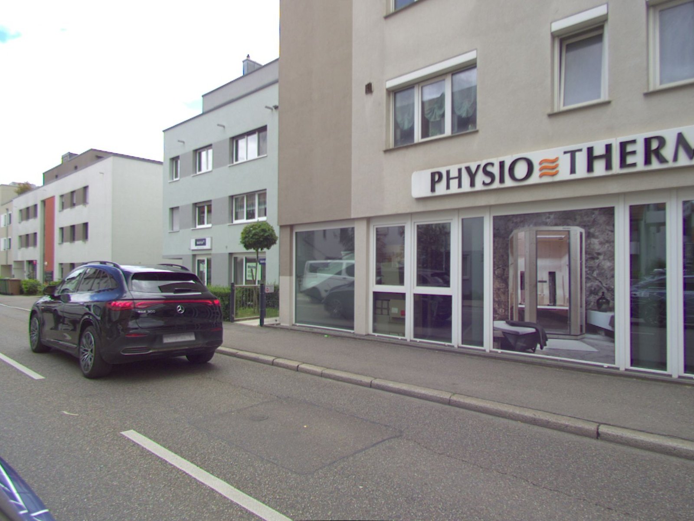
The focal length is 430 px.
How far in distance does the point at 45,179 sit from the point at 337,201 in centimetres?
4839

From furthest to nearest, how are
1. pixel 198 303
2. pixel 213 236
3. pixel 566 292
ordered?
pixel 213 236
pixel 566 292
pixel 198 303

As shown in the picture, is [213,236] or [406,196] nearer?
[406,196]

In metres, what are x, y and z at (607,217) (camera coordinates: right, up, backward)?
(3.91, 0.62, -6.46)

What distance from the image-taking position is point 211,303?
19.1 feet

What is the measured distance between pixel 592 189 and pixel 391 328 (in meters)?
4.58

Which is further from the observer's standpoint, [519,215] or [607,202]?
[519,215]

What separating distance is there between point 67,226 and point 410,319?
123 feet

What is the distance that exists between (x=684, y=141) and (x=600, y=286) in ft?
7.10

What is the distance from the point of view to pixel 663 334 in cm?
602

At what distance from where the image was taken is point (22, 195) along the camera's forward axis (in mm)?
48256

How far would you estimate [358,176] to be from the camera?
945 cm

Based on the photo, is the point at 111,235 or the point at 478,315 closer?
the point at 478,315

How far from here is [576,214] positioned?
265 inches

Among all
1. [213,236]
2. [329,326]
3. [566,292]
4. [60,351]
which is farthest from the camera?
[213,236]

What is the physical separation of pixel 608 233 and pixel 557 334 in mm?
1698

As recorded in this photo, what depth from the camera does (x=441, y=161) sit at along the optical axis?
8116 mm

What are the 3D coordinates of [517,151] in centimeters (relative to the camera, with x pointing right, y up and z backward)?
(285, 176, -719)

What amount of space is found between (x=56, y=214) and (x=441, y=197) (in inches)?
1627

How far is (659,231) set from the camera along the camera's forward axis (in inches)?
240

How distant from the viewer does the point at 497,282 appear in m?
7.57

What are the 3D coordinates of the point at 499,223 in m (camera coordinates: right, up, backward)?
(2.67, 0.63, -7.56)

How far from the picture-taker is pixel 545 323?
703 cm
